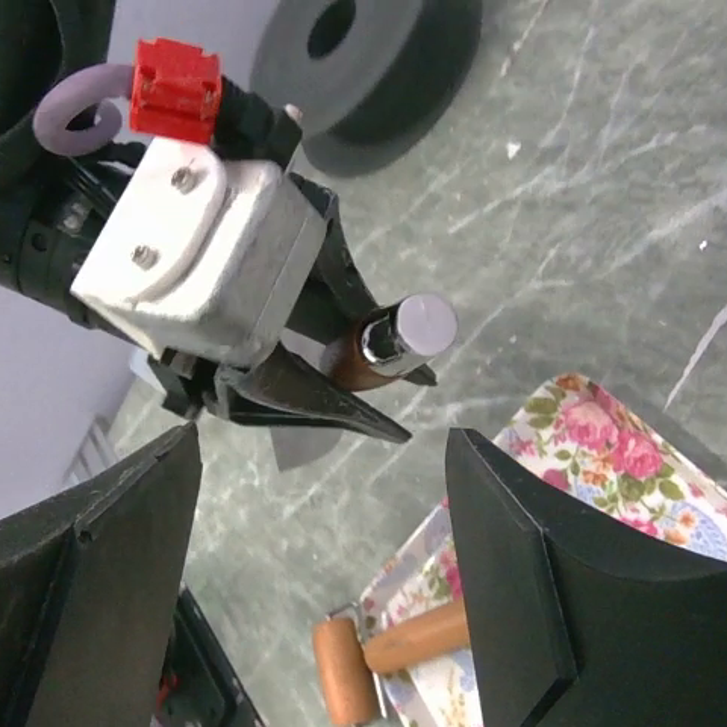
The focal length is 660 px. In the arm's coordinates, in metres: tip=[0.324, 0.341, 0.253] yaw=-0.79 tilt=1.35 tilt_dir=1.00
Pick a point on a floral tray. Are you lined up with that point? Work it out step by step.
Floral tray: at (576, 438)
Spot straight below the gripper: (689, 542)
Error right in the picture ≈ -0.046 m
Error up in the picture ≈ 0.058 m
Picture right, in the arm's axes = (cos(yaw), sin(yaw)) = (cos(-0.79), sin(-0.79)) = (0.704, -0.710)
Picture up, in the arm's axes = (-sin(yaw), cos(yaw)) = (0.710, 0.704)
Move = error right · picture right + error up · picture up = -0.046 · (0.704, -0.710) + 0.058 · (0.710, 0.704) = (0.009, 0.073) m
Target = tip + move = (0.324, 0.341) + (0.009, 0.073) = (0.333, 0.414) m
Length of the move = √(0.009² + 0.073²) = 0.074 m
Lined up (within 0.02 m)? 0.074 ≥ 0.02, so no
